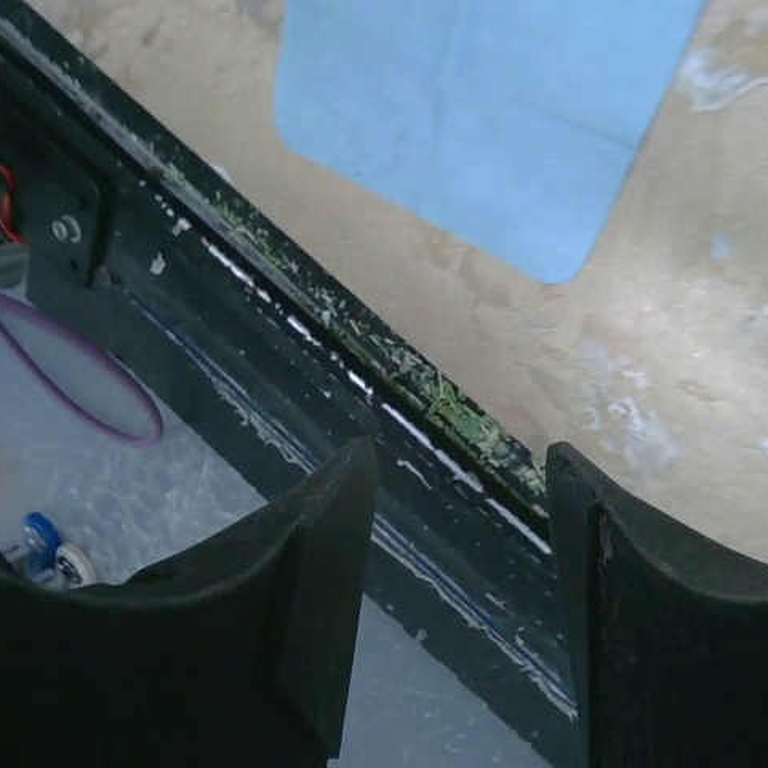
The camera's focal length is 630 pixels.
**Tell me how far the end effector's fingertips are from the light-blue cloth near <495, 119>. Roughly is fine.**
12 cm

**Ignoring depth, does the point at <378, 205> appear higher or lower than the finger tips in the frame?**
higher

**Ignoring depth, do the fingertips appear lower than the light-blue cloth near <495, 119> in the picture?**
yes

